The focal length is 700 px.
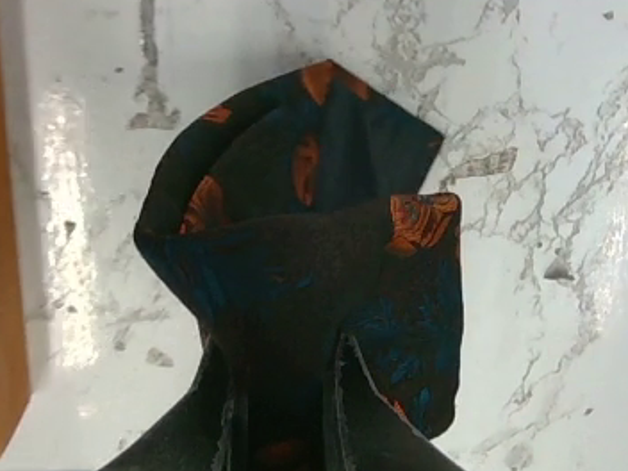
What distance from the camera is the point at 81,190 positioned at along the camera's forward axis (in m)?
0.252

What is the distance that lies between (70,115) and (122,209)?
0.124 ft

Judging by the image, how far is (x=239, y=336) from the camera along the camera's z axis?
0.392 ft

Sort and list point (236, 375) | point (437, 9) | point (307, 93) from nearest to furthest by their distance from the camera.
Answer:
point (236, 375), point (307, 93), point (437, 9)

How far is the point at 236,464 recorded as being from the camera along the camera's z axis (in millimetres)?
79

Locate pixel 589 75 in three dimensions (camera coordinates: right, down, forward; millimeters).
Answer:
(106, -61, 271)

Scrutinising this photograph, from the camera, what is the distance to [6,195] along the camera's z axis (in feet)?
0.784

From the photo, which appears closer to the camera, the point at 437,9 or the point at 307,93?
the point at 307,93

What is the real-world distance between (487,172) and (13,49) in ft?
0.584

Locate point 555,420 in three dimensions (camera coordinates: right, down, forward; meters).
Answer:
(0.108, 0.082, 0.310)

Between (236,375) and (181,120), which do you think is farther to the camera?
(181,120)

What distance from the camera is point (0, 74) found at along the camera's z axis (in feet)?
0.778

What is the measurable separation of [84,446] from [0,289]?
0.273 feet

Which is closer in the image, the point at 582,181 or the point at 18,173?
the point at 18,173

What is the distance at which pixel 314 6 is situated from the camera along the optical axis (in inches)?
9.79

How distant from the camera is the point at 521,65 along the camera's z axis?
0.266 meters

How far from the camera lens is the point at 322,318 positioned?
125 millimetres

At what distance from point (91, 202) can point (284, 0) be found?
9.9 centimetres

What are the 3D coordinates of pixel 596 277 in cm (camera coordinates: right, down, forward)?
(11.8, 1.8, 29.4)

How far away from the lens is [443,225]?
0.550ft

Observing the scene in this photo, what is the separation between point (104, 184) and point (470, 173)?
13.8 cm

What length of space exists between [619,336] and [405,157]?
0.130 m

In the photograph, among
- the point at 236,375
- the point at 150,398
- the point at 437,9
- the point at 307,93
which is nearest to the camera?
the point at 236,375
